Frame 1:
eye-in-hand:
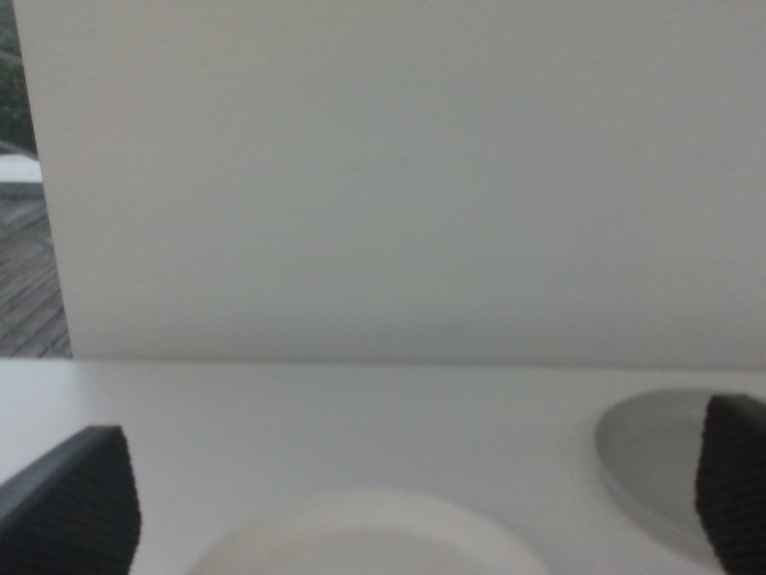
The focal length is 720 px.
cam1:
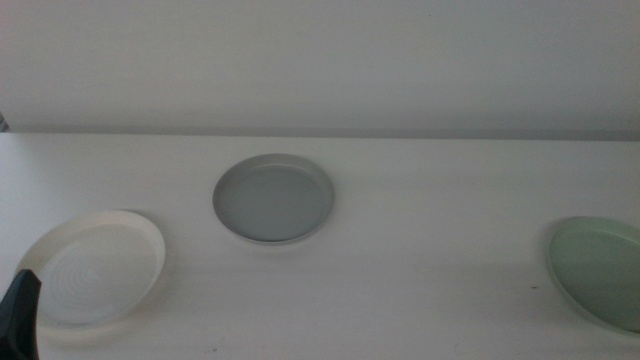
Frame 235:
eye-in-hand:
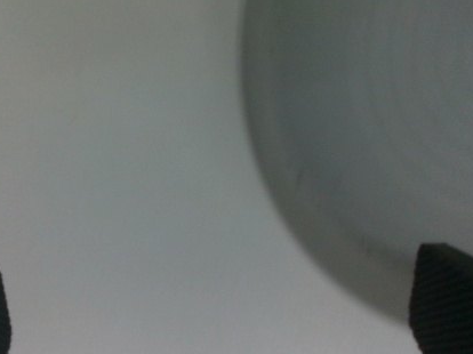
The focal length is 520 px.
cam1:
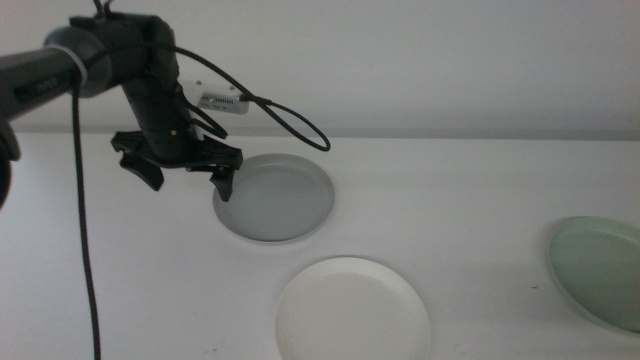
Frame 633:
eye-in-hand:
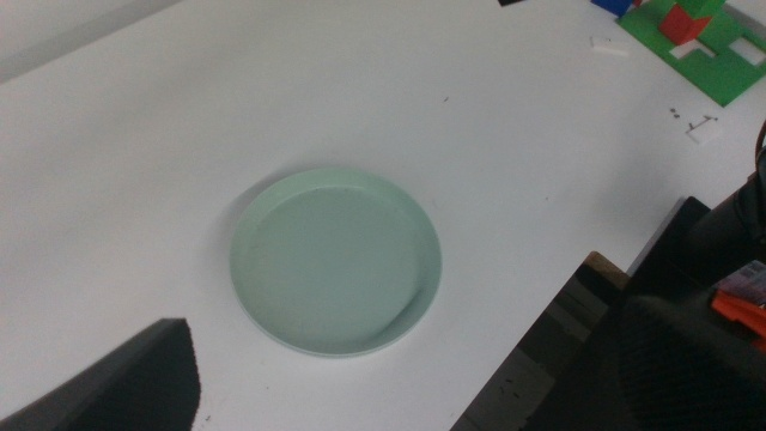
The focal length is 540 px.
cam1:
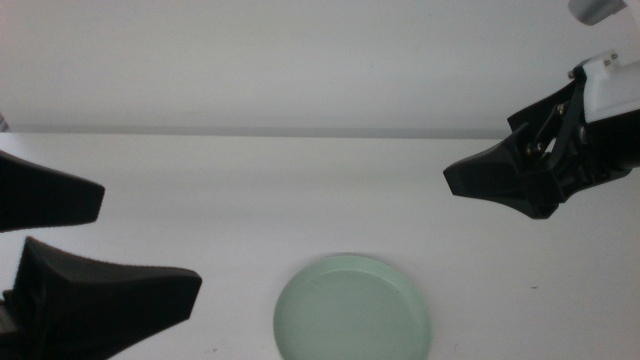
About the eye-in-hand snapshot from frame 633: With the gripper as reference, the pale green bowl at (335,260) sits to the left.
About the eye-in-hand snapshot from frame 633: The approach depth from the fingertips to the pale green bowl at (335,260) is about 35.4 centimetres.
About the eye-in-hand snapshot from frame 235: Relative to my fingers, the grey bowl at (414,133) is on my right.
